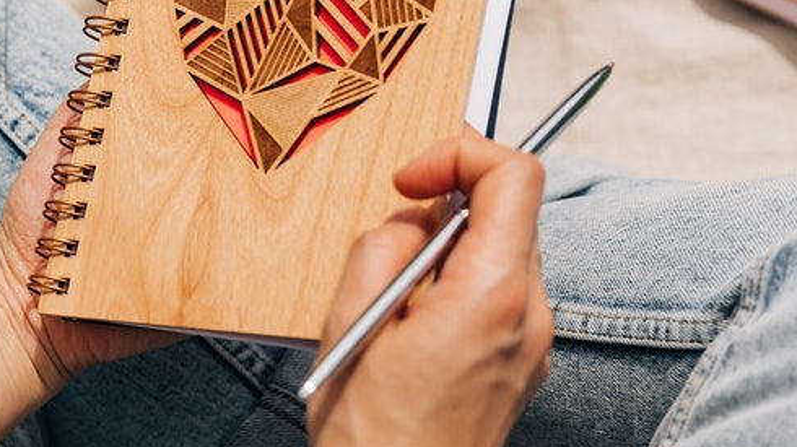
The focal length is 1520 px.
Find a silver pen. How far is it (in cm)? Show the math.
Location: (439, 244)
Edge pixels: (300, 397), (609, 65)
Apparent span = √((609 - 300)² + (397 - 65)²) = 454 px
Physical span ≈ 13.7 cm
Depth = focal length × physical span / apparent span = 1520 × 13.7 / 454 = 45.9 cm
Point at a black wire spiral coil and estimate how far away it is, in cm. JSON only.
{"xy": [103, 30], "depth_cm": 52.9}
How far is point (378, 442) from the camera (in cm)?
44.6
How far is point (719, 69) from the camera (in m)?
0.742
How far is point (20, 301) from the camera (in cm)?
52.7
